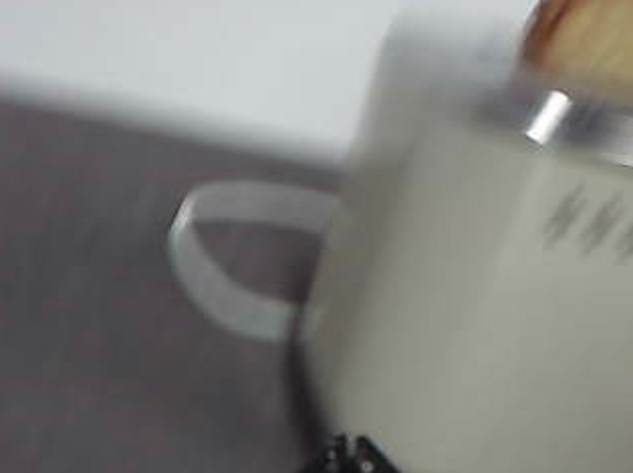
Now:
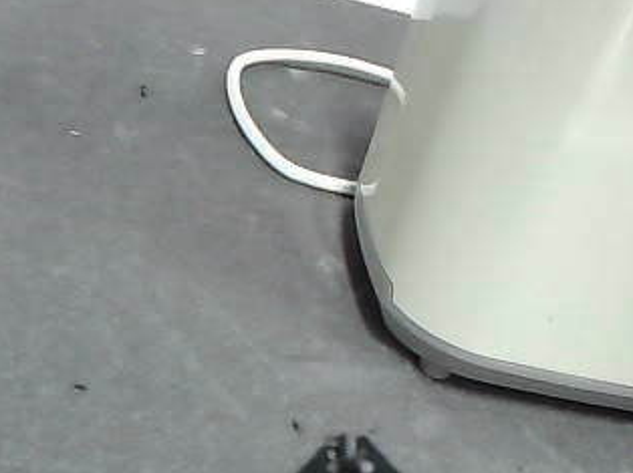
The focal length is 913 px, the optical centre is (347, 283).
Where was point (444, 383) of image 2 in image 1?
out of view
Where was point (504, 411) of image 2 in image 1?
out of view
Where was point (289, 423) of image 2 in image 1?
out of view
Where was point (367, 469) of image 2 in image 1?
on the gripper
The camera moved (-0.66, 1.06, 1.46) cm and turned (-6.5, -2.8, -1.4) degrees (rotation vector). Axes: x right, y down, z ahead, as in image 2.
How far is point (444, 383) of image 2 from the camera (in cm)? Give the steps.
In image 1: out of view, so can't triangulate
Depth: about 36.3 cm
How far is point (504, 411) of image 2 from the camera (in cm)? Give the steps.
In image 1: out of view, so can't triangulate
Depth: about 35.7 cm
